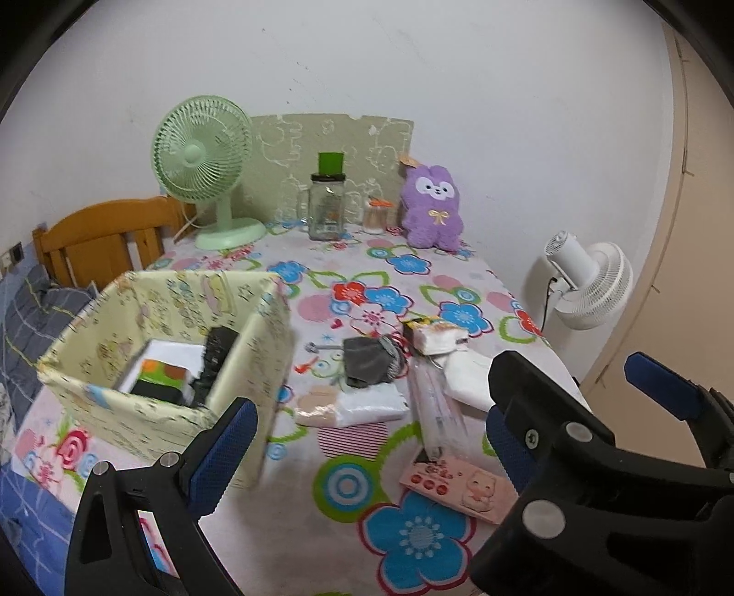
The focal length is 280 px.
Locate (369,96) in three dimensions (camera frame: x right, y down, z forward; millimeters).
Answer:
(-1, -523, 508)

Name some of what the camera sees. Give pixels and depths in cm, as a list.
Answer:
- green-topped pack (160, 380): 19.9 cm
- yellow printed box (257, 348): 17.5 cm

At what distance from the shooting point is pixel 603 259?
0.573m

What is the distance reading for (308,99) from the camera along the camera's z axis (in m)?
0.500

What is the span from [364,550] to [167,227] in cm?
86.4

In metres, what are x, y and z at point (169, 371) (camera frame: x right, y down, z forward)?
(-0.186, 0.047, 0.211)

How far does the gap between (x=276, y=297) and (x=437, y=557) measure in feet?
0.757

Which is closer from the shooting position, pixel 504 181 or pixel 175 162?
pixel 175 162

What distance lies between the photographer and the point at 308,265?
474 mm

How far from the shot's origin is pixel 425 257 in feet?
1.795

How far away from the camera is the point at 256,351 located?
0.173 metres

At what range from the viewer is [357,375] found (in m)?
0.248

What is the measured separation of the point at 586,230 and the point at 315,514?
1.051 meters

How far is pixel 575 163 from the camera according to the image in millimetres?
587

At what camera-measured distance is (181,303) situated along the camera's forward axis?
238mm

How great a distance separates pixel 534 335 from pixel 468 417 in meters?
0.202

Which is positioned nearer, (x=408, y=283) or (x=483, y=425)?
(x=483, y=425)

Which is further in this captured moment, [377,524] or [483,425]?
[483,425]
